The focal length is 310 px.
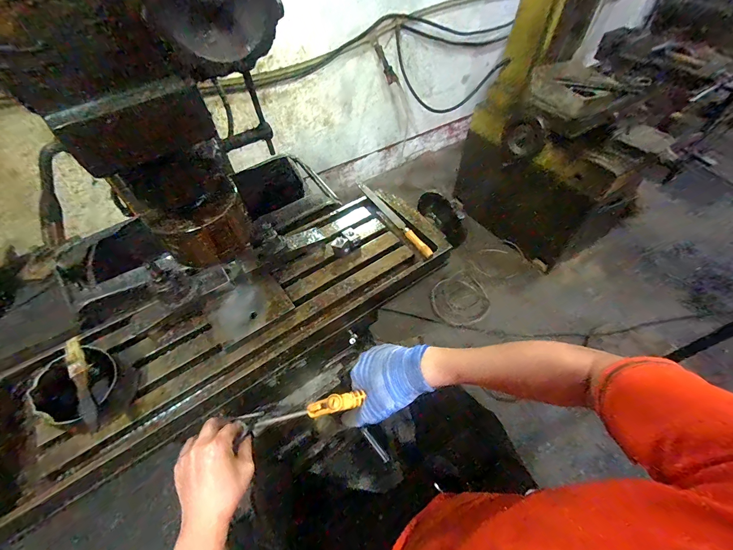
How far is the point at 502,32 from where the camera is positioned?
1.864 metres

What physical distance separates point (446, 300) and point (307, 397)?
1.092 m

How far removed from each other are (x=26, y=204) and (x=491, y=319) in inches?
82.97

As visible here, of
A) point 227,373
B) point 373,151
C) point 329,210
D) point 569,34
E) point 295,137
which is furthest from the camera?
point 373,151

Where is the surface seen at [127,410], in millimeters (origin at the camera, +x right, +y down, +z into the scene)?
(-351, 199, 461)

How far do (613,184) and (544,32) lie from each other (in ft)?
2.185

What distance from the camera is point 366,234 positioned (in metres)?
0.649

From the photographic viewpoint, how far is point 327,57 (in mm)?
1524

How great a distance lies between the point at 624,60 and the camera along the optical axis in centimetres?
112.4

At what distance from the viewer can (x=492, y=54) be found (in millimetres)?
1986

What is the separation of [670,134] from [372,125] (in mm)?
1402

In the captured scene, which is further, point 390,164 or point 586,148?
point 390,164

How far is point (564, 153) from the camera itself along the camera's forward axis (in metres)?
1.293

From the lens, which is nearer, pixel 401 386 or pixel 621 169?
pixel 401 386

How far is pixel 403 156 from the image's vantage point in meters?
2.200

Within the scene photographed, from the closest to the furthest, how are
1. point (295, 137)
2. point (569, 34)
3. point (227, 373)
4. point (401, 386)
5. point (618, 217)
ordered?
point (401, 386), point (227, 373), point (569, 34), point (618, 217), point (295, 137)

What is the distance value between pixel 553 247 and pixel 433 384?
63.84 inches

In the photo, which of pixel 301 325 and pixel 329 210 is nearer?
pixel 301 325

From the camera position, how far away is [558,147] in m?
1.261

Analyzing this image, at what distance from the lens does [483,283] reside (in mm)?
1622

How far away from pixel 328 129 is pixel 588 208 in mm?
1397

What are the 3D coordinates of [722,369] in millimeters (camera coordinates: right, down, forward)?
(1337, 354, 1174)

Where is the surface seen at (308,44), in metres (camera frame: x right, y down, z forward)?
(-0.268, -1.057, 1.435)
